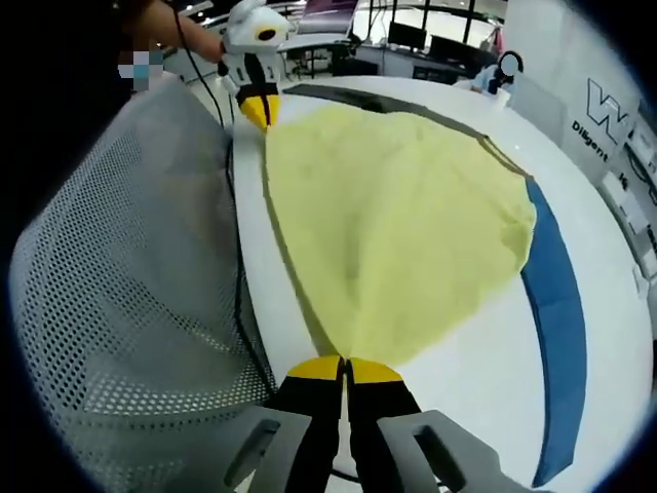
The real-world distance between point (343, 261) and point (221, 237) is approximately 12.0 centimetres.
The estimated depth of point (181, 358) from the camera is 9.0 centimetres.
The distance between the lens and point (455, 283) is 15.7 centimetres.
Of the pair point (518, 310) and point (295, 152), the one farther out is point (295, 152).
